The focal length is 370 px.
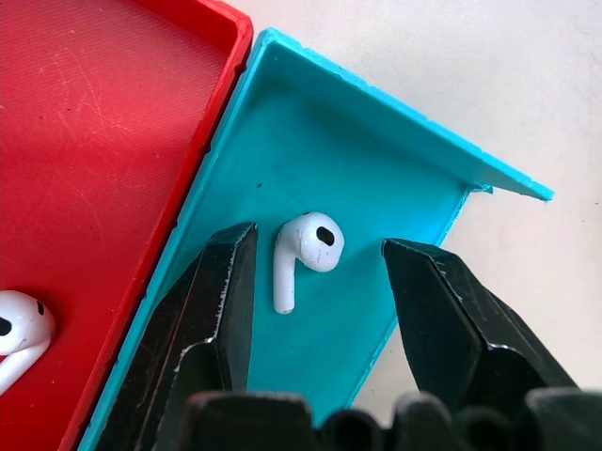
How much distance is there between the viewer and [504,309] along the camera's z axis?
0.222ft

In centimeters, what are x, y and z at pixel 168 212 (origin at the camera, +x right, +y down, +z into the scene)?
(-2.4, -0.2, 7.0)

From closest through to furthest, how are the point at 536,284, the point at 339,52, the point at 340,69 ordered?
the point at 340,69, the point at 339,52, the point at 536,284

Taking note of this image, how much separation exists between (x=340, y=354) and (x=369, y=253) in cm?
3.1

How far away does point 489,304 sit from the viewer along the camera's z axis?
68 mm

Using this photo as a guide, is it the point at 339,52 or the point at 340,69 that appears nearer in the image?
the point at 340,69

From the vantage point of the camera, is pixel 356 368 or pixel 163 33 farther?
pixel 356 368

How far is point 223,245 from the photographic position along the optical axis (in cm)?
8.7

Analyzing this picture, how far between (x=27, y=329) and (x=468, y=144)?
0.352 ft

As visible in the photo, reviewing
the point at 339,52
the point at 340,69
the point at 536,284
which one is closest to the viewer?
the point at 340,69

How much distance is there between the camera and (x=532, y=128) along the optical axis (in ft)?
0.359

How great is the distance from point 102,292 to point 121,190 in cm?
2.8

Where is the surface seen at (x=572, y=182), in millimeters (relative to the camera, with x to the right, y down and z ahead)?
(85, -13, 114)

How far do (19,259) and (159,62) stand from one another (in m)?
0.060

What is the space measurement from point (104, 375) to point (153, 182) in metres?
0.045

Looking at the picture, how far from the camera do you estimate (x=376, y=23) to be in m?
0.097

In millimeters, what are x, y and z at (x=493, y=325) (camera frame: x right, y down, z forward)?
(34, 17, 64)

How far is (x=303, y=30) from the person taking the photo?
9.4 centimetres

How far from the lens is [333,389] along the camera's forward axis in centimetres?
11.0

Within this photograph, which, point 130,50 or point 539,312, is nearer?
point 130,50

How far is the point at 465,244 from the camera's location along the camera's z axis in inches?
4.34

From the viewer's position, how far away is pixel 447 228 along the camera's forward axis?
0.110m

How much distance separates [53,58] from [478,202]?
117 millimetres
